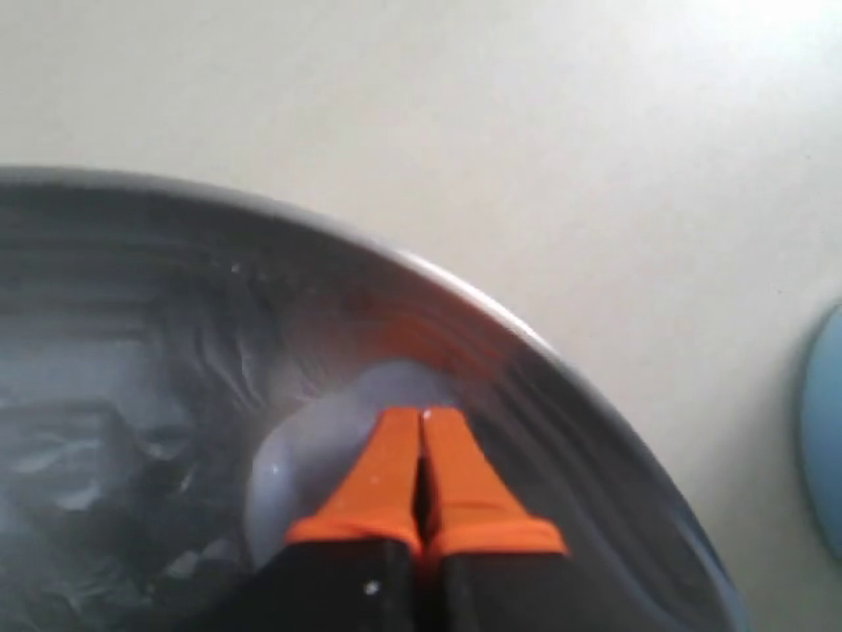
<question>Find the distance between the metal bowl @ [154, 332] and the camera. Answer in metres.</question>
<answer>0.118</answer>
